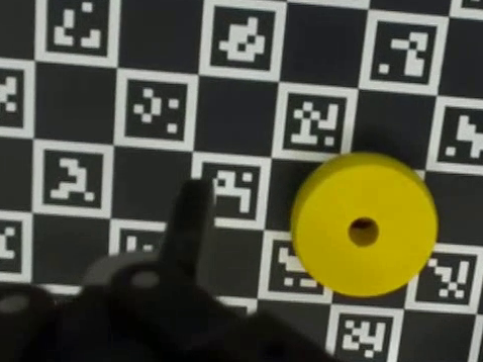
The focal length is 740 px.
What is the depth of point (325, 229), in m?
0.184
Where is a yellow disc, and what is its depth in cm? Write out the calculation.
Position in the image: (365, 218)
Opposite edges: (291, 224), (437, 224)
Size in pixels = 437 - 291 = 146 px
Actual size ≈ 3.6 cm
Distance from the camera = focal length × actual size / size in pixels = 740 × 3.6 / 146 = 18.2 cm
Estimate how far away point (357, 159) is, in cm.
18.4
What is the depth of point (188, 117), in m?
0.186
